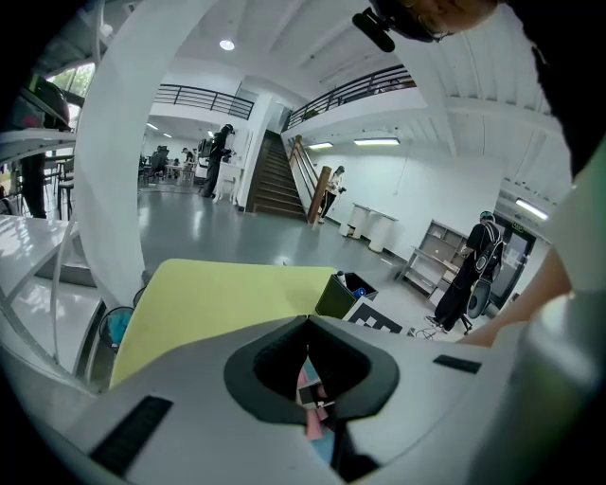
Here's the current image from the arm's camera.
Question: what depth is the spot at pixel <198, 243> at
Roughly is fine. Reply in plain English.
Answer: Relative to the camera, the spot at pixel <198, 243> sits at a depth of 44 inches.

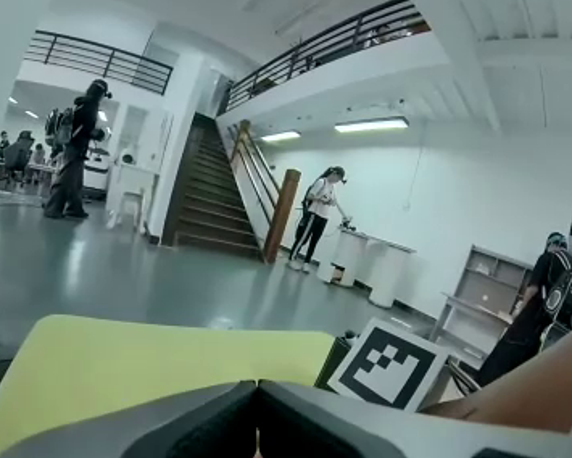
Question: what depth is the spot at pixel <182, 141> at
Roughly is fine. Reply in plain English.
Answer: Relative to the camera, the spot at pixel <182, 141> sits at a depth of 91 inches.

